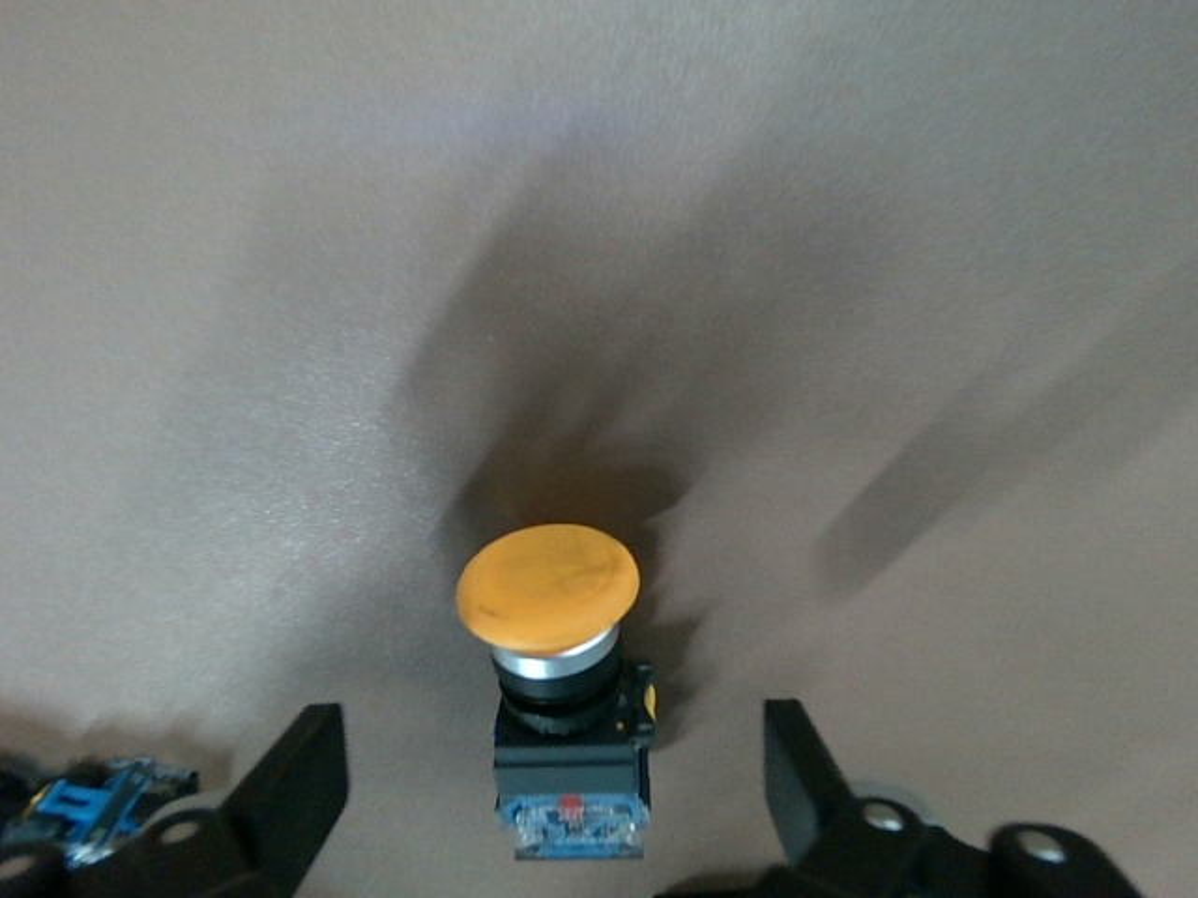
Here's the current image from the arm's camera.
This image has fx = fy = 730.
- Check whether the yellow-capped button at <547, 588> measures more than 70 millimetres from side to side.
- No
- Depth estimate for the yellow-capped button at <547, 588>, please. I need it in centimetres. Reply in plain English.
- Seen from the camera, the yellow-capped button at <547, 588> lies at a depth of 14.9 centimetres.
